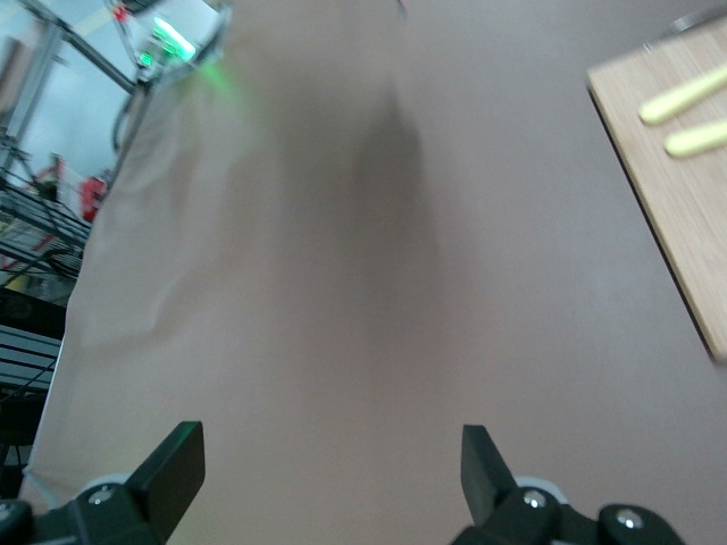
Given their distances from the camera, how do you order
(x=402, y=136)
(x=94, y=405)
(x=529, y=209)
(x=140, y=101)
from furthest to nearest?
(x=140, y=101)
(x=94, y=405)
(x=402, y=136)
(x=529, y=209)

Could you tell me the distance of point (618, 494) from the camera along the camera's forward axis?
1.129 ft

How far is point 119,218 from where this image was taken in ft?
2.676

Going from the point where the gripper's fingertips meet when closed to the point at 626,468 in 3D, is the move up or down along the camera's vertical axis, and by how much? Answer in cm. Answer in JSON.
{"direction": "down", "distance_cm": 9.6}

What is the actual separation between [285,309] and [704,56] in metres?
0.537

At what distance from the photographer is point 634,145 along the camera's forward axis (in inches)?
17.39

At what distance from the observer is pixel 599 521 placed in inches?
3.90

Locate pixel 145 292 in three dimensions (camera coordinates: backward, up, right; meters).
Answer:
(-0.696, -0.029, -0.351)

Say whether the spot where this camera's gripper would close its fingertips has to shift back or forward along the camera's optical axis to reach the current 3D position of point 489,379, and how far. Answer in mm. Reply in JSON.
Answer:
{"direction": "forward", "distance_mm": 257}

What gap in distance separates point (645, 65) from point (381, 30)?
1.320ft

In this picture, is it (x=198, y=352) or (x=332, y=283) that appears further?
(x=198, y=352)

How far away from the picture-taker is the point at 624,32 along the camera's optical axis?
510 mm

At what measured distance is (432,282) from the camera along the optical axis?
19.24 inches

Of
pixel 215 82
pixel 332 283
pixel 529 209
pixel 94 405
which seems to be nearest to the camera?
pixel 529 209

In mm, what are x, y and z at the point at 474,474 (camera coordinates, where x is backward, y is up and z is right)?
(-130, -59, 32)

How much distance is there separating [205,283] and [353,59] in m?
0.425

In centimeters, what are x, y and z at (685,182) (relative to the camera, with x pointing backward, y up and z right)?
(-40.6, 8.6, 29.8)

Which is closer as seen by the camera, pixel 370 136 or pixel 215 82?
pixel 370 136

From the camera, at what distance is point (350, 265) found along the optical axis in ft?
1.790

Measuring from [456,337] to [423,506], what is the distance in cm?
16.2

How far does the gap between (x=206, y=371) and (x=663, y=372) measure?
1.668 ft

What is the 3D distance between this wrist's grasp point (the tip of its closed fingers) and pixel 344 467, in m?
0.316

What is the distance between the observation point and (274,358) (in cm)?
53.9

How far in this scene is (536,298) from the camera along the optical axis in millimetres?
432

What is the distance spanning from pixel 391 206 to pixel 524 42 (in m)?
0.279

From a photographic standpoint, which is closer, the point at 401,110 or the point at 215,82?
the point at 401,110

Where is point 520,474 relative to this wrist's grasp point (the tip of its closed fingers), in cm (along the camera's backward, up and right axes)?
(-21.5, -11.3, 14.5)
